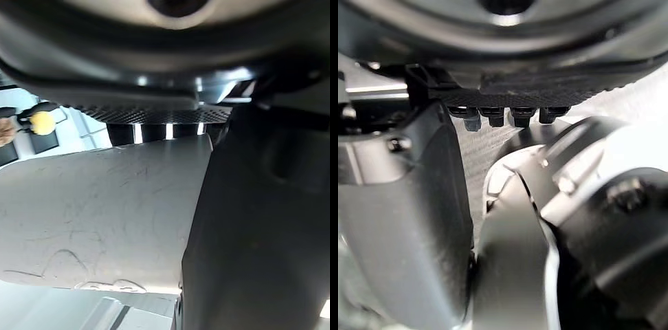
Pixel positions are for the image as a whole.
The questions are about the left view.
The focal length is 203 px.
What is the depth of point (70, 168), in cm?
8.1
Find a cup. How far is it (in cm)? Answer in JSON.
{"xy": [88, 220], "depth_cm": 7.3}
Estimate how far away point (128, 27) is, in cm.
3.9
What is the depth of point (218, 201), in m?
0.054
